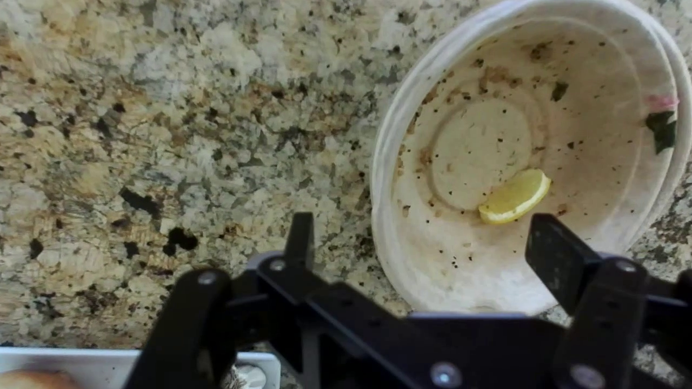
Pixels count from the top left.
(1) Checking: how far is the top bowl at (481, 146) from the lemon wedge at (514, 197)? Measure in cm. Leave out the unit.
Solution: 4.6
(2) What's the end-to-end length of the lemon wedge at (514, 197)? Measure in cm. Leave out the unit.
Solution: 5.5
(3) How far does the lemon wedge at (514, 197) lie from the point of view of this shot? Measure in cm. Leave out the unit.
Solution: 28.9
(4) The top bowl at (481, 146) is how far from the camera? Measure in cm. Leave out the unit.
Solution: 28.0
